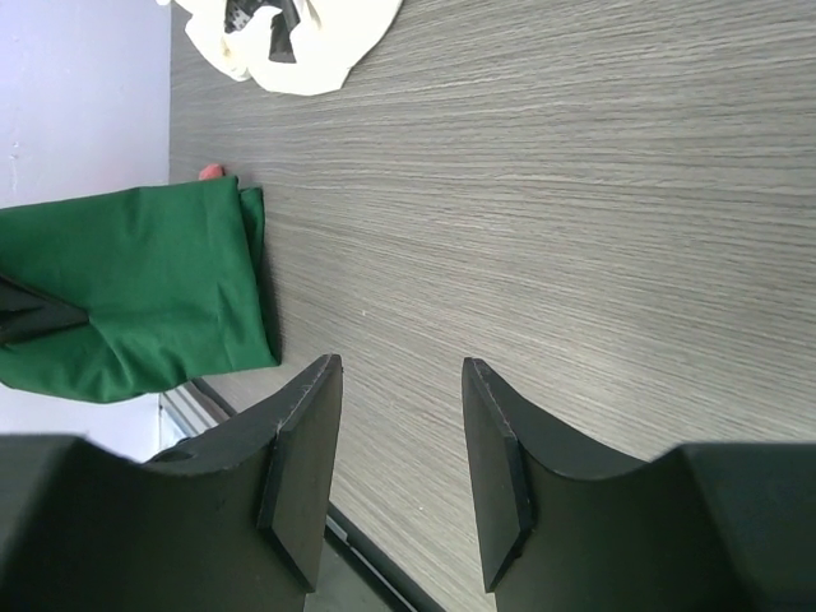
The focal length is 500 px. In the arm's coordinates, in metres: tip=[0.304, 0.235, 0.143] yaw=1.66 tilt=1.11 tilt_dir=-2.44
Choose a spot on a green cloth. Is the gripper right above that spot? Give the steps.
Green cloth: pixel (160, 262)
Where the gripper would land: (610, 337)
Gap right in the image: about -0.401 m
Gap up in the image: about 0.042 m
Image right, in the arm's axes = (cos(yaw), sin(yaw)) = (cos(1.66), sin(1.66)) = (-0.089, 0.996)
Image up, in the arm's axes = (-sin(yaw), cos(yaw)) = (-0.996, -0.089)
Move = gap right * image right + gap up * image up = -0.401 * (-0.089, 0.996) + 0.042 * (-0.996, -0.089) = (-0.006, -0.403) m
Target = tip + move = (0.304, 0.235) + (-0.006, -0.403) = (0.298, -0.168) m
Length of the move = sqrt((-0.006)^2 + (-0.403)^2) = 0.403 m
Lined up (within 0.02 m)? 0.403 >= 0.02, so no
